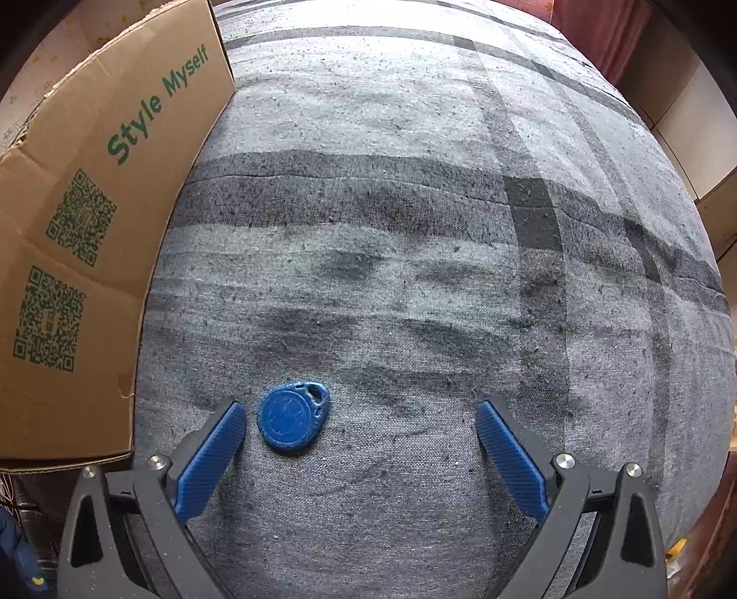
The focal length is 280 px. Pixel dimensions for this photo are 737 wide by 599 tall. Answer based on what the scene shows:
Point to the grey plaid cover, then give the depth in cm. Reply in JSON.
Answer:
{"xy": [415, 258], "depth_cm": 12.7}

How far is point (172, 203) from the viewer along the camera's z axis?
0.13m

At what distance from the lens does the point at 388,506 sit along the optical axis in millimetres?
95

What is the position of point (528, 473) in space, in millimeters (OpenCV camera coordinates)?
(49, 46, 65)

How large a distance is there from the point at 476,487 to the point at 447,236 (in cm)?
11.4

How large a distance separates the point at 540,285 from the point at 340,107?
17.0cm

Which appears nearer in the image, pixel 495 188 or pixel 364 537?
pixel 364 537

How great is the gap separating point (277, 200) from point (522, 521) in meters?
0.20

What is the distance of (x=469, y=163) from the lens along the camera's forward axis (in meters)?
0.14

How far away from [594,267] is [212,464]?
0.20 meters

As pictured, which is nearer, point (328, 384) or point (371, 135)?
point (328, 384)

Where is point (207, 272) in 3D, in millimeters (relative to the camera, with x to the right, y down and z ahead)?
(-76, -23, 123)

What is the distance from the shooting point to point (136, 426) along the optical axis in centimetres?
10.0

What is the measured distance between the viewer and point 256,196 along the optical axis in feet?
0.45

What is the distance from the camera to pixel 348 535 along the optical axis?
0.09 m

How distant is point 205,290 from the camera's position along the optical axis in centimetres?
12.0

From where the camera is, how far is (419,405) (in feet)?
0.35

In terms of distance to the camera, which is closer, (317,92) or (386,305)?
(386,305)
